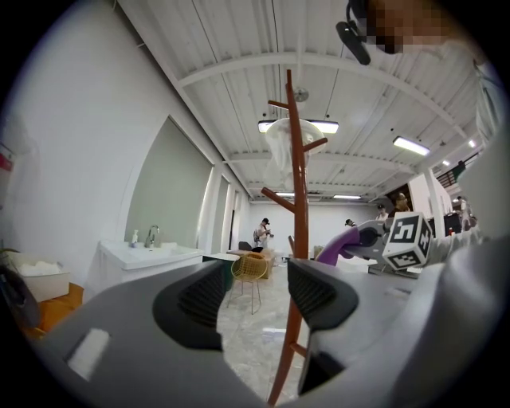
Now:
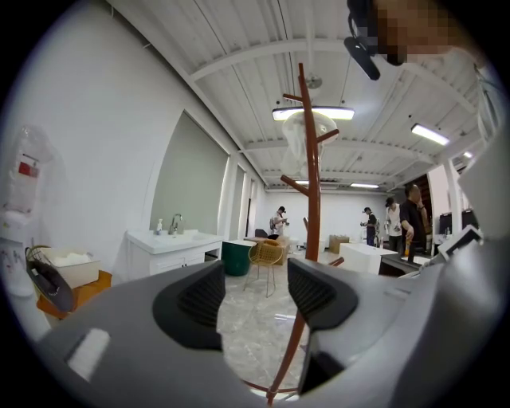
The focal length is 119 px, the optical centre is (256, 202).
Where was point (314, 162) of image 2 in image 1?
[300, 173]
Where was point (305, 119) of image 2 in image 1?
[291, 126]
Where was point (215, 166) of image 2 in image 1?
[198, 176]
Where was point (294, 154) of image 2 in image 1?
[278, 164]
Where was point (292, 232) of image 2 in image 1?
[277, 244]
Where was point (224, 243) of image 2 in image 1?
[205, 257]
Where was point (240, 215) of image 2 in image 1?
[223, 227]
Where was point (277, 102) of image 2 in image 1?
[264, 114]
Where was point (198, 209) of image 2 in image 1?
[178, 220]
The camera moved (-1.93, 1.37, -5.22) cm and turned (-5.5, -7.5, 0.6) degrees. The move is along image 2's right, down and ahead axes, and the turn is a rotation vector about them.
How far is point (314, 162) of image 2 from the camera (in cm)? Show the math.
In image 1: (300, 173)
Lens distortion: small
With the camera's turn undone = (300, 173) rotated by (5.5, 7.5, -0.6) degrees = (320, 158)
Parallax in x = 320 − 314 = 6 px, too small to triangulate
Depth ≈ 30.9 cm
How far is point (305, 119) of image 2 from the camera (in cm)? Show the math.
In image 1: (291, 126)
Lens distortion: too large to triangulate
Depth ≈ 34.2 cm
